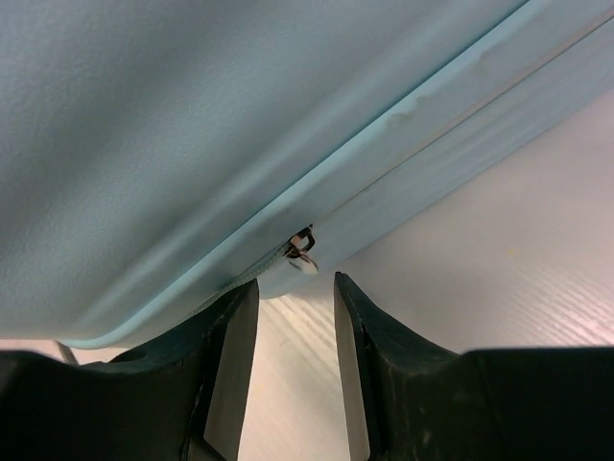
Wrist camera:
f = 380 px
Estimate depth: the point at (522,88).
Around 12.8 centimetres
how about the point at (376,222), is it farther than 10 centimetres from the camera
(yes/no)
Yes
From where this photo was taken, how far away is the point at (483,158)?
Around 16.6 centimetres
Does the point at (96,233) sit beyond the 5 centimetres mark from the camera? (yes/no)
Yes
Estimate depth: the point at (329,317).
Around 24.1 centimetres
How far is the point at (126,245) from where the picture was taken?
Around 10.0 centimetres
So how far away from us is the point at (471,73) in this picture?
Around 9.8 centimetres
how far between the point at (471,73) and the point at (522,88)
Around 4.3 centimetres
